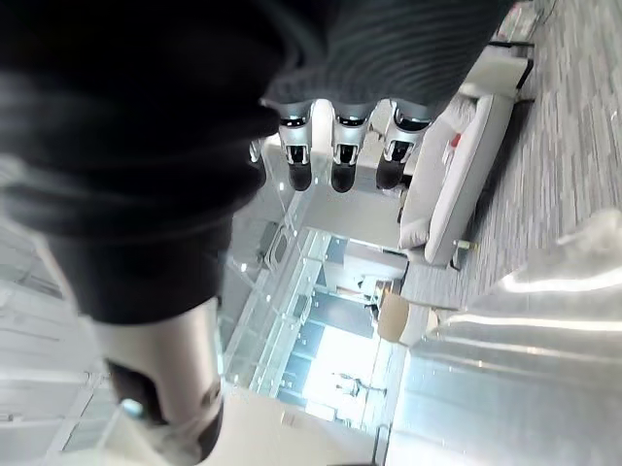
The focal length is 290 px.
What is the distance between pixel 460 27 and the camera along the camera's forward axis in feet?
0.211

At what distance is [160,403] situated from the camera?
69mm

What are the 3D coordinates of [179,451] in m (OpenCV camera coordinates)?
(-0.032, 0.054, 0.076)

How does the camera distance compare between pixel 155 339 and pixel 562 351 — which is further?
pixel 562 351

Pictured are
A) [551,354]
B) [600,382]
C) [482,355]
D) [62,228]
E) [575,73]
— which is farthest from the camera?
[575,73]

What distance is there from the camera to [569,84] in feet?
4.430

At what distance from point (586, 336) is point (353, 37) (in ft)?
0.741

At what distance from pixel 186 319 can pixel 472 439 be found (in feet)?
1.167

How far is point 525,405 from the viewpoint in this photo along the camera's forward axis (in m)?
0.227

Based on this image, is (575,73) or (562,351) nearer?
(562,351)

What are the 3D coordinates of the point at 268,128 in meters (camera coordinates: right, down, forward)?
(-0.007, -0.024, 0.062)

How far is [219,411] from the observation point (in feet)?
0.270

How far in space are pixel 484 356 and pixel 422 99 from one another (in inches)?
12.44

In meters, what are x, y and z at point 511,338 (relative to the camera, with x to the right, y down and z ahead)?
(0.189, 0.086, 0.265)

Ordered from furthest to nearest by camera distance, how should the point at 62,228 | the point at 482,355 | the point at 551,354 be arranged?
the point at 482,355, the point at 551,354, the point at 62,228

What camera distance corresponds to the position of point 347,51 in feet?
0.222

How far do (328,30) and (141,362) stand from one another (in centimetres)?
8.2

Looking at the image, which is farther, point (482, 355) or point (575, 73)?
point (575, 73)

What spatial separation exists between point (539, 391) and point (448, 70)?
0.245 metres

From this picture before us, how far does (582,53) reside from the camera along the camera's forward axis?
1276 mm

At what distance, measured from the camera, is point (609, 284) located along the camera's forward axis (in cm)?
17.3

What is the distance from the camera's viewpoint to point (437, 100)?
0.089 metres
